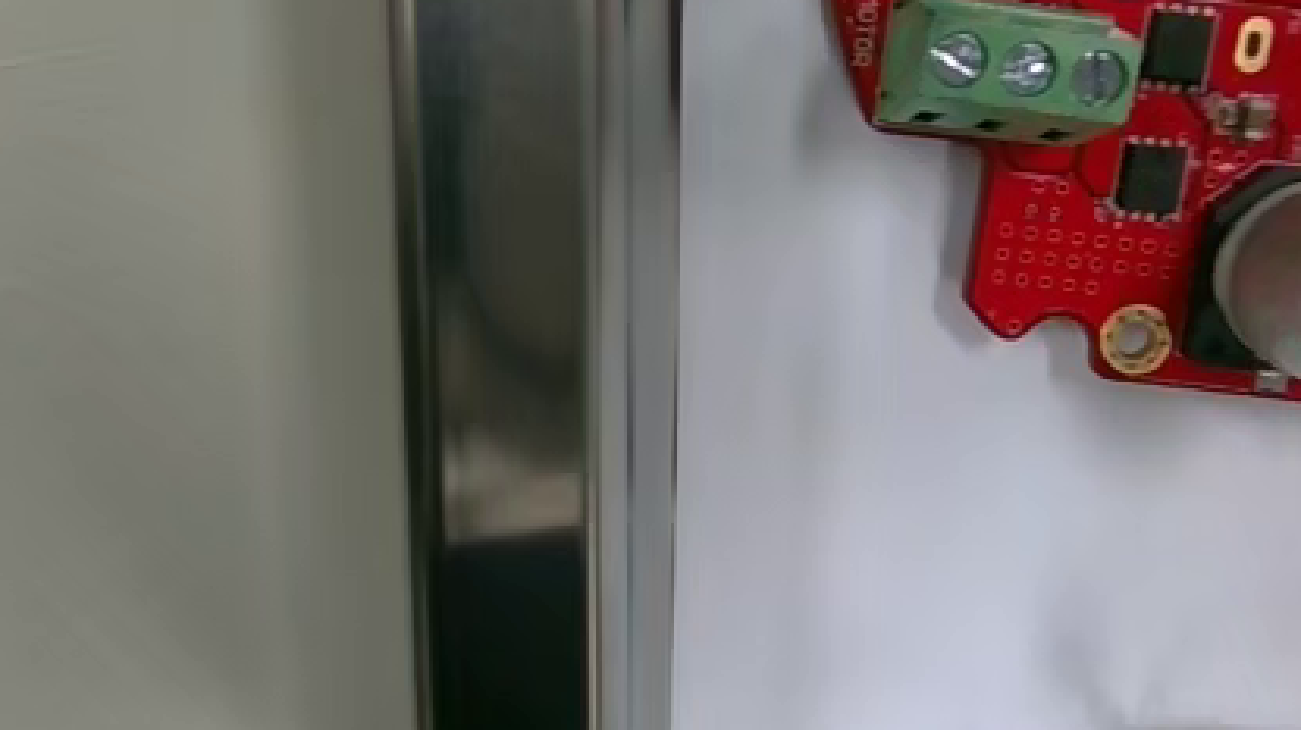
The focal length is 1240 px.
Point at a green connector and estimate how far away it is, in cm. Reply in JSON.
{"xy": [935, 61], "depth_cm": 9.8}
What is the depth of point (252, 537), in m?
0.11
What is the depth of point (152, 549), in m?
0.11
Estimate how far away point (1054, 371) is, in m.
0.11
